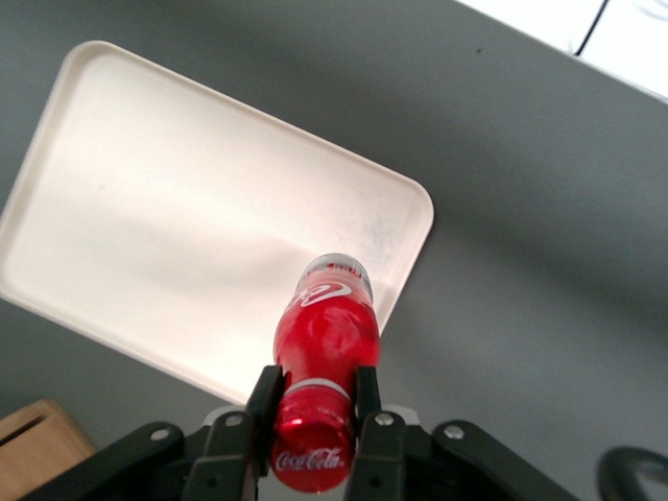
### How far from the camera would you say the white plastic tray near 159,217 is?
roughly 388 mm

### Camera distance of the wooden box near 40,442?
roughly 367 mm

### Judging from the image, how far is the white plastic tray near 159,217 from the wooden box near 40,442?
roughly 233 mm

